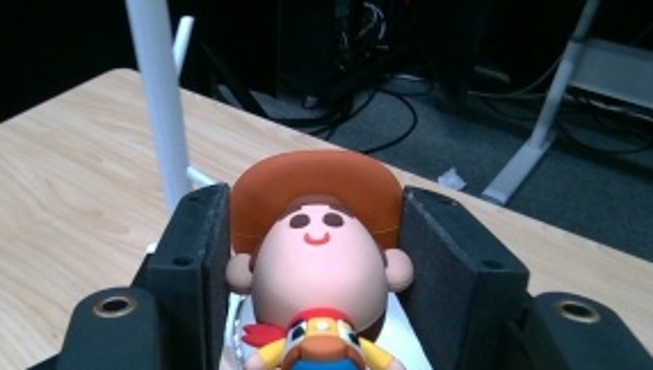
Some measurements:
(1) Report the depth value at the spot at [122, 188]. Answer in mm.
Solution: Seen from the camera, the spot at [122, 188] lies at a depth of 506 millimeters.
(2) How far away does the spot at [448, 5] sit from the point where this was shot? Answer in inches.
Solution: In this image, the depth of the spot at [448, 5] is roughly 67.7 inches.
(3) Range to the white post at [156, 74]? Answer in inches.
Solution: The estimated depth of the white post at [156, 74] from the camera is 10.4 inches.
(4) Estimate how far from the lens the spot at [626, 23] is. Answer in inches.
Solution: The range from the camera to the spot at [626, 23] is 67.2 inches.
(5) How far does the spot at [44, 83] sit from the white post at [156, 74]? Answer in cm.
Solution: distance from the white post at [156, 74] to the spot at [44, 83] is roughly 99.6 centimeters
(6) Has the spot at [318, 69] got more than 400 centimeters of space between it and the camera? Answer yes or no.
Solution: no
